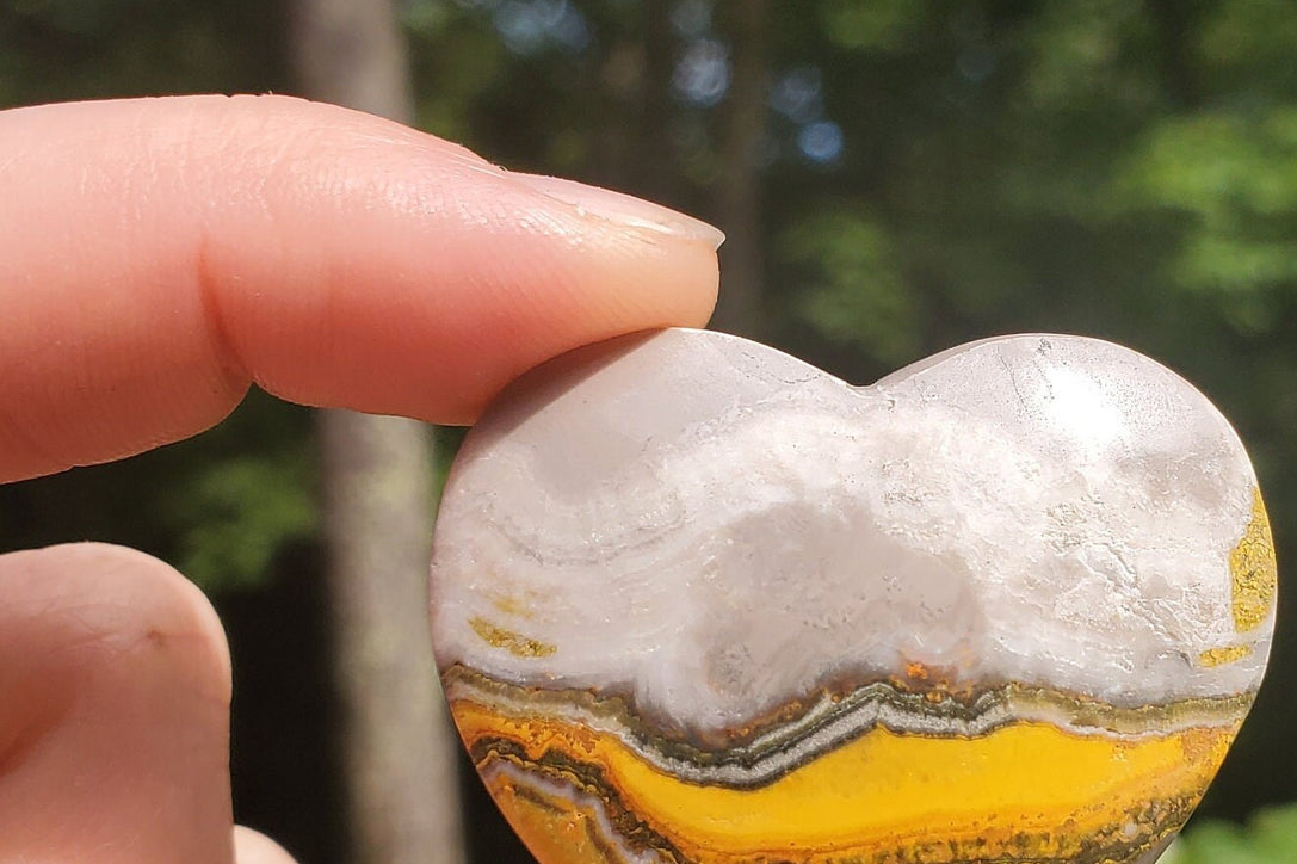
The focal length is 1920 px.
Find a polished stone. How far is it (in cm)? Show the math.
Pixel: (852, 661)
Edges: (445, 668), (1266, 648)
Span in the image = sqrt((1266 - 445)^2 + (668 - 648)^2) = 821 px
Physical span: about 4.2 cm
Distance = focal length * physical span / span in the image = 1920 * 4.2 / 821 = 9.8 cm
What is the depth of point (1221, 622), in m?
0.10
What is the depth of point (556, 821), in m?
0.10
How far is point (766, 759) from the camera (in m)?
0.10
